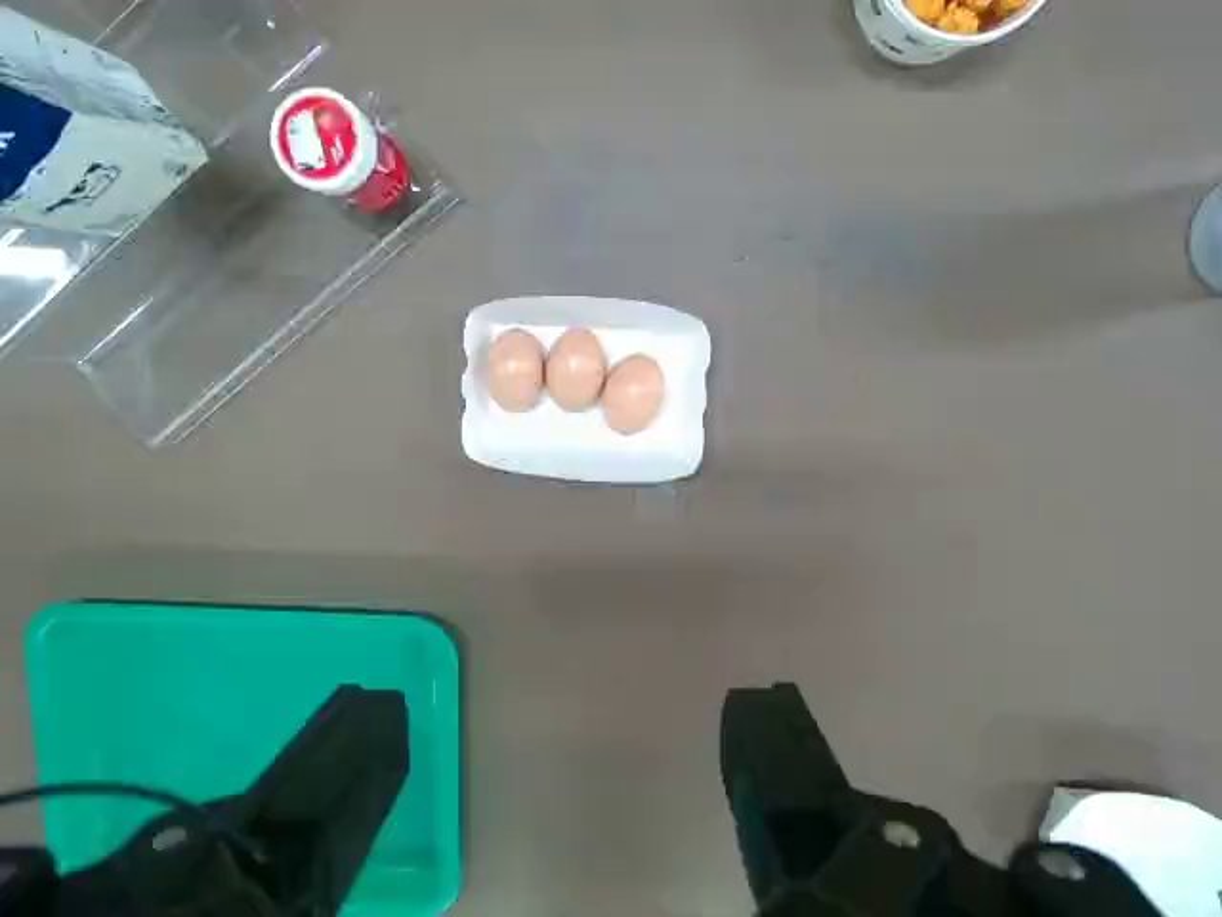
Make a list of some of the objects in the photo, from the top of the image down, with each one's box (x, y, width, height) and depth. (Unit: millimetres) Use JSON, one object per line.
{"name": "clear plastic tray", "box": [0, 0, 460, 447], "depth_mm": 550}
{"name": "white object", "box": [0, 6, 208, 229], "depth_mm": 363}
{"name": "white object", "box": [269, 88, 111, 109], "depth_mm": 426}
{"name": "white snack cup", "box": [269, 88, 111, 109], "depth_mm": 435}
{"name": "red bottle white cap", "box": [269, 88, 142, 122], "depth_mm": 426}
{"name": "white object", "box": [462, 296, 248, 187], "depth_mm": 538}
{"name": "brown egg", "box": [546, 329, 61, 82], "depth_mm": 508}
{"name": "brown egg", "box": [485, 329, 59, 84], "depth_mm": 514}
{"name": "brown egg", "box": [601, 353, 63, 83], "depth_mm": 512}
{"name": "green tray", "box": [27, 602, 435, 315], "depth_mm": 602}
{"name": "white object", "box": [1046, 793, 176, 124], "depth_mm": 600}

